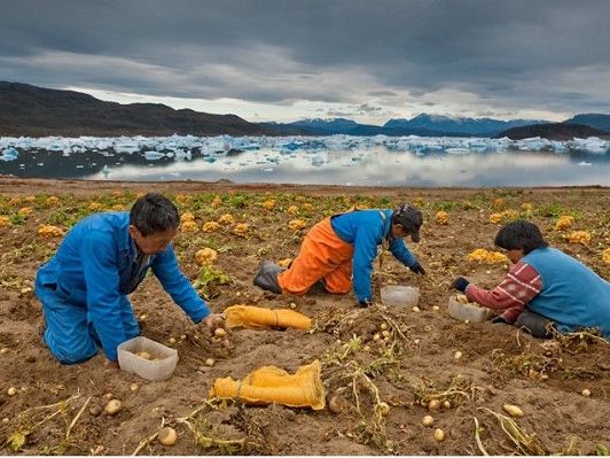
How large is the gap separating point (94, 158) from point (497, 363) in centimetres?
5005

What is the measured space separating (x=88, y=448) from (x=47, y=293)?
66.1 inches

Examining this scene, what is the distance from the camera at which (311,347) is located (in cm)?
480

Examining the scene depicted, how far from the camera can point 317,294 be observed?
6510 millimetres

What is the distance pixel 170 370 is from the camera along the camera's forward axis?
426cm

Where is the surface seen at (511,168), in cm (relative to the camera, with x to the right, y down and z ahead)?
(1744, -512, 4888)

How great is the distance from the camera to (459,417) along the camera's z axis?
359 centimetres

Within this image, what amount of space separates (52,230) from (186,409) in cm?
633

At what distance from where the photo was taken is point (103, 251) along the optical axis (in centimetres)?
419

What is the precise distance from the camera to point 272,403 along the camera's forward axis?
3.72m

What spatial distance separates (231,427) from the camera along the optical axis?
342 centimetres

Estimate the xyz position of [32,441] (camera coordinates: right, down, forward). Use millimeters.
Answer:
(-1657, 1291, 3595)

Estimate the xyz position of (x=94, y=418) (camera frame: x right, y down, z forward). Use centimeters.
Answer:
(-135, 121, 378)

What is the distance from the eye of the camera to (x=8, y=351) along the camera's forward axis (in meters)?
4.86

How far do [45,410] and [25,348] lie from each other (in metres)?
1.16

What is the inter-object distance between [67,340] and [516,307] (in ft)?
12.0

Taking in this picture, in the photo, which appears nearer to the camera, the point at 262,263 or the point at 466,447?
the point at 466,447

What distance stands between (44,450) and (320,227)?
3630mm

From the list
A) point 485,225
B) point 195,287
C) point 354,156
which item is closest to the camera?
point 195,287

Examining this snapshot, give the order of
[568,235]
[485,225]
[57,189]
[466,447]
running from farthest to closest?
1. [57,189]
2. [485,225]
3. [568,235]
4. [466,447]

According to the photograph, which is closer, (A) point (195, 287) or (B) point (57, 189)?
(A) point (195, 287)

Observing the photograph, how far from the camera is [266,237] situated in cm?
942

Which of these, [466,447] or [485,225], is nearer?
[466,447]
